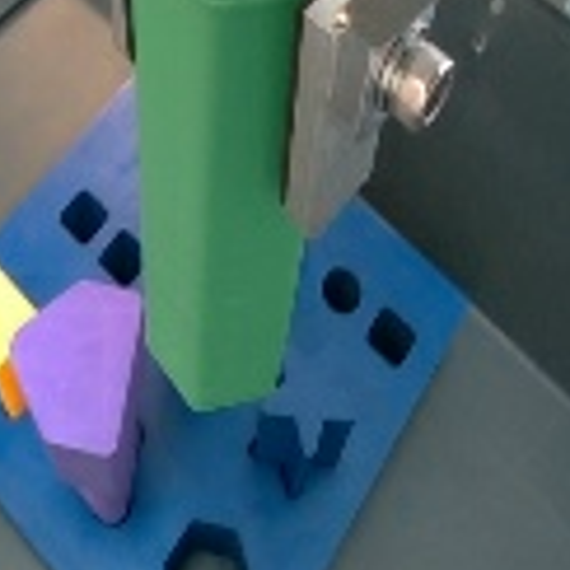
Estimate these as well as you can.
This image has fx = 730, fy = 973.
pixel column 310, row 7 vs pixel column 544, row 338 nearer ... Pixel column 310, row 7.
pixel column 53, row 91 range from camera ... 0.509 meters.
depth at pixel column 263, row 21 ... 0.112 meters.
